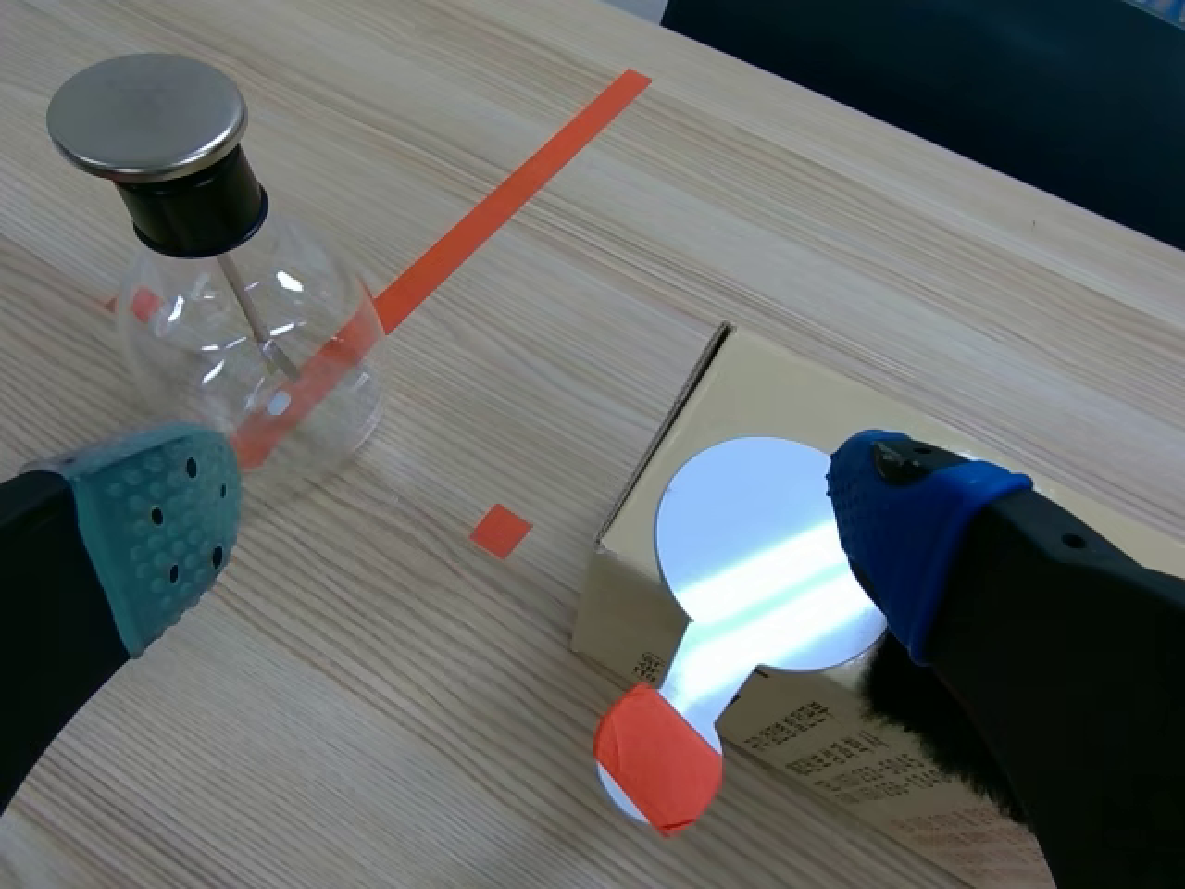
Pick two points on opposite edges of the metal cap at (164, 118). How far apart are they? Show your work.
Actual span: about 5.1 cm
Edge pixels: (47, 118), (247, 118)
Span in pixels = 247 - 47 = 200 px
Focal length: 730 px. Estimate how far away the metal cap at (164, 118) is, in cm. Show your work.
Depth = focal length * actual span / span in pixels = 730 * 5.1 / 200 = 18.6 cm
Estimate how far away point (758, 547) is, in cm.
20.0
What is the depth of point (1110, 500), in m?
0.340
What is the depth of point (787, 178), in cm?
43.7
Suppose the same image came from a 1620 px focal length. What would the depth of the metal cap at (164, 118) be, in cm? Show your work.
Depth = focal length * actual span / span in pixels = 1620 * 5.1 / 200 = 41.3 cm
